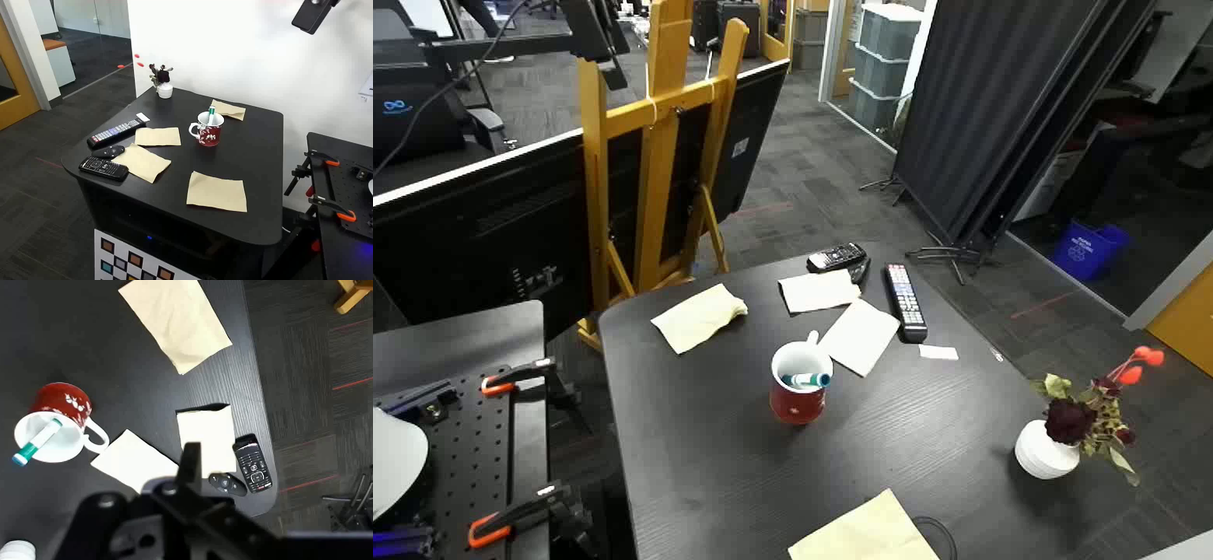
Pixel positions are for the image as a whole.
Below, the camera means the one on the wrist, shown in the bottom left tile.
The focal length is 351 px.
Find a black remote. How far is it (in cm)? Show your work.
Position in the image: (254, 464)
Endpoints: (239, 468), (265, 458)
Apparent span = sqrt((265 - 239)**2 + (468 - 458)**2) = 28 px
Physical span ~ 5.8 cm
Depth = focal length * physical span / apparent span = 351 * 5.8 / 28 = 72.7 cm
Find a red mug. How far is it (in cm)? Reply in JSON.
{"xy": [66, 403], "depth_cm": 54.8}
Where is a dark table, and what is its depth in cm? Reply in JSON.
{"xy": [126, 395], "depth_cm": 61.9}
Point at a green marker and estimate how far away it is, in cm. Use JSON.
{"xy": [46, 434], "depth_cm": 54.3}
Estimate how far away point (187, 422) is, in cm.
67.3
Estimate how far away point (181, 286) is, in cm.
53.7
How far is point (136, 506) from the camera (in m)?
0.114
